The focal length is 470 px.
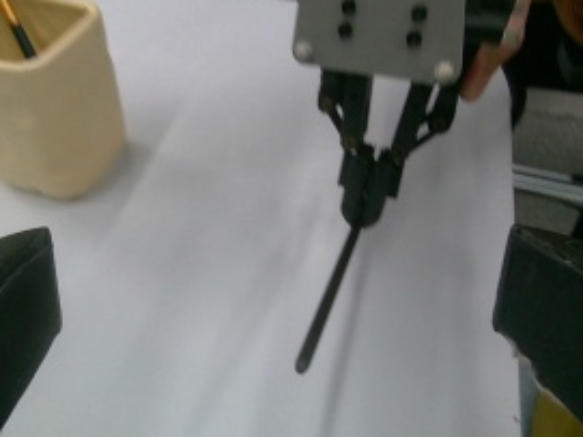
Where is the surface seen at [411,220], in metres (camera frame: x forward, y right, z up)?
(0.337, 0.082, -0.001)

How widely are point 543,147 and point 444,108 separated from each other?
5.044 ft

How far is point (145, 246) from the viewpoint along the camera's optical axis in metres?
0.298

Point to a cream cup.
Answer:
[35, 106]

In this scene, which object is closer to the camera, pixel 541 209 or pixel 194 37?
pixel 194 37

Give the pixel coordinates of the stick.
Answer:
(325, 300)

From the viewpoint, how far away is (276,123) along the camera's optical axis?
39.3 centimetres

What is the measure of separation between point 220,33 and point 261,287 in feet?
1.012

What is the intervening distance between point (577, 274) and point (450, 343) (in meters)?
0.212

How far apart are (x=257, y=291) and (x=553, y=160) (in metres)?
1.516

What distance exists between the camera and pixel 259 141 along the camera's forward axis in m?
0.376

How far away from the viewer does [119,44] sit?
0.452 m

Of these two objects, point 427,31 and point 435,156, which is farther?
point 435,156

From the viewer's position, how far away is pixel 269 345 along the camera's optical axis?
0.264 meters

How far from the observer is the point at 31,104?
24.7cm

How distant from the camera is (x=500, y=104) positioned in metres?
0.439

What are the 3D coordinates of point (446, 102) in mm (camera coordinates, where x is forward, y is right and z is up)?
(220, 68, 52)

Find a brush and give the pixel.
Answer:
(7, 5)

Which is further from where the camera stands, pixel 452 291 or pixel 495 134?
pixel 495 134

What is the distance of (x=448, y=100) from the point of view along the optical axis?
219 millimetres
